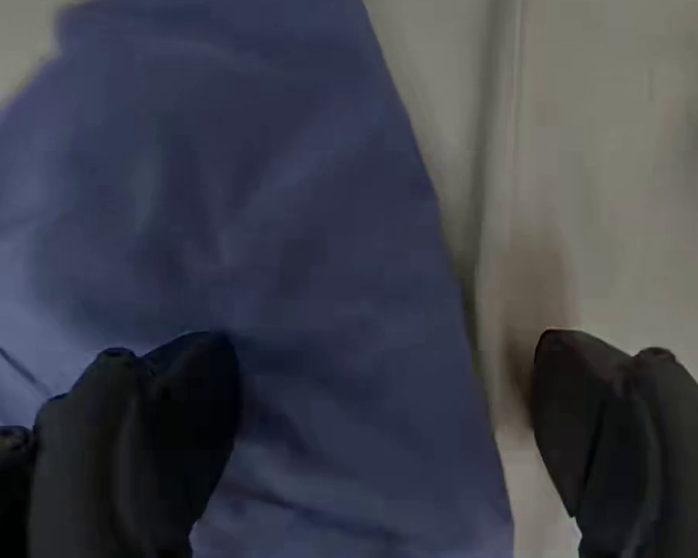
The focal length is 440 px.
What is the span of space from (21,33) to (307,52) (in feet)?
0.530

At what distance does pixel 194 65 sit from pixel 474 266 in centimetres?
10.6

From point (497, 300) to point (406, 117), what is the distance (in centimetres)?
5.4

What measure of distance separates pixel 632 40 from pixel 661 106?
23 millimetres

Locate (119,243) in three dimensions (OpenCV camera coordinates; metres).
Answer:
(-0.070, -0.007, 0.125)

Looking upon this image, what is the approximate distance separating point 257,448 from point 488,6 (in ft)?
0.465

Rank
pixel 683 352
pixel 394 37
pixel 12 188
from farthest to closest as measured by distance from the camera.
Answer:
1. pixel 12 188
2. pixel 394 37
3. pixel 683 352

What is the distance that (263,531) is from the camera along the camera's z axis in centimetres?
11.5

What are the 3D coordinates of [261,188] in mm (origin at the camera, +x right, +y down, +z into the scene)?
(-24, -24, 118)

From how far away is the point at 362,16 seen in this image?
0.388 feet

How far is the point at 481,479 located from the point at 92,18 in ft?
0.695

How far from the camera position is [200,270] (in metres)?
0.120

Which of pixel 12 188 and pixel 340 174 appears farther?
pixel 12 188

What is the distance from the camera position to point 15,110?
0.479ft

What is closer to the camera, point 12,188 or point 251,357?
point 251,357

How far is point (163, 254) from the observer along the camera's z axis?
0.401 feet

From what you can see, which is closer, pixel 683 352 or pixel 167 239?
pixel 683 352

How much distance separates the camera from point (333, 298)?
4.36 inches

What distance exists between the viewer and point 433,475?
104mm

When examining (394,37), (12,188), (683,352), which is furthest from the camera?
(12,188)

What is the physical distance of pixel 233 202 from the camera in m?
0.119

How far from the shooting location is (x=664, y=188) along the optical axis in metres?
0.096

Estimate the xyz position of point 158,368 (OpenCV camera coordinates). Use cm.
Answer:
(-4.0, 2.1, 9.0)
